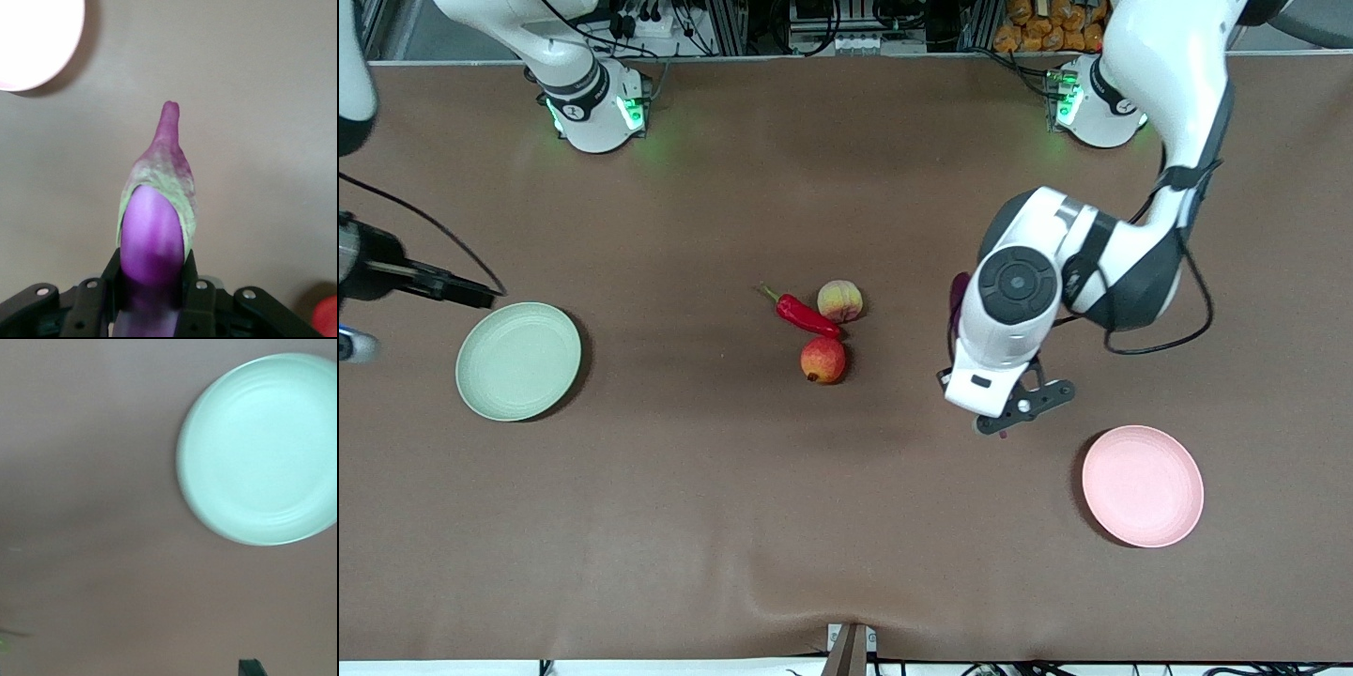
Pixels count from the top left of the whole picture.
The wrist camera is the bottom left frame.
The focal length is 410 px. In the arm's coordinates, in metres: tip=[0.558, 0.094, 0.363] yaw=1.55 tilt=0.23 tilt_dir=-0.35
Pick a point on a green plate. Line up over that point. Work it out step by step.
Green plate: at (281, 446)
Spot straight below the gripper: (156, 471)
Error right in the image ≈ 0.150 m
Error up in the image ≈ 0.032 m
Image right, in the arm's axes = (cos(yaw), sin(yaw)) = (cos(1.55), sin(1.55)) = (0.021, 1.000)
Image up, in the arm's axes = (-sin(yaw), cos(yaw)) = (-1.000, 0.021)
Move = error right × image right + error up × image up = 0.150 × (0.021, 1.000) + 0.032 × (-1.000, 0.021) = (-0.029, 0.151) m
New position = tip + move = (0.558, 0.094) + (-0.029, 0.151) = (0.529, 0.245) m
Distance to move = √((-0.029)² + 0.151²) = 0.154 m
Lined up before moving (within 0.02 m)? 0.154 ≥ 0.02, so no
